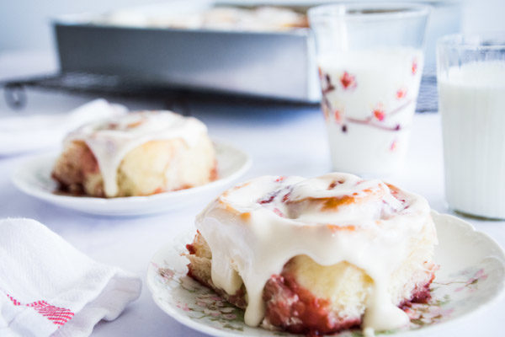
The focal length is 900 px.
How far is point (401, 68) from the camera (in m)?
0.56
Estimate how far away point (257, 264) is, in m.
0.38
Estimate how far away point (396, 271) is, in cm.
39.0
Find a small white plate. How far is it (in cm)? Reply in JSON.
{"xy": [130, 205], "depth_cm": 51.3}
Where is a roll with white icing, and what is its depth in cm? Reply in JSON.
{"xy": [317, 252], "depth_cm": 37.5}
